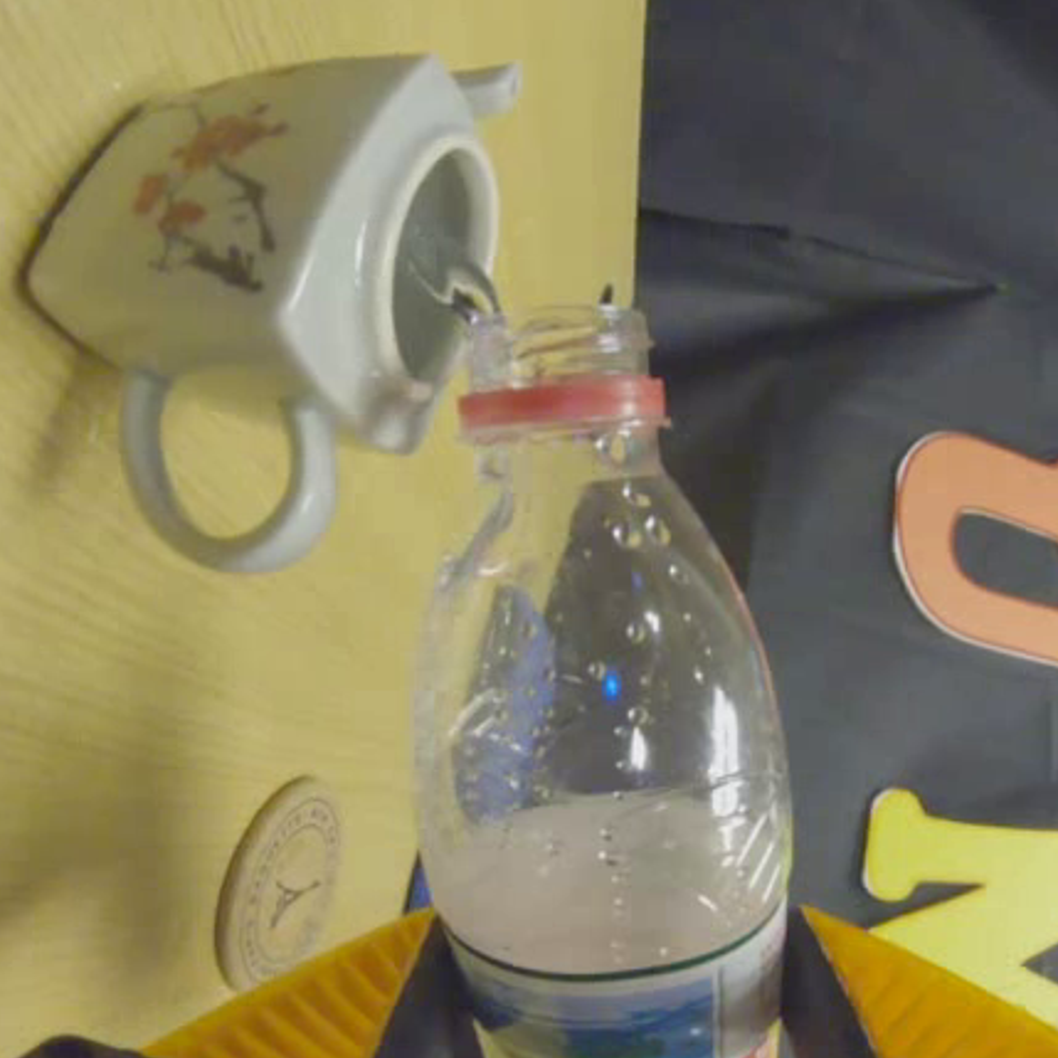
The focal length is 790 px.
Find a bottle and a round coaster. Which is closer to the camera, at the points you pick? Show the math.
Bottle: pixel (593, 691), depth ≈ 10.6 cm
Round coaster: pixel (274, 901), depth ≈ 33.3 cm
Compare the depths: 10.6 < 33.3
Closer to the camera: bottle
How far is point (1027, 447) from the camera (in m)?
0.954
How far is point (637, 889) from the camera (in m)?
0.104
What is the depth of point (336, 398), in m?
0.153
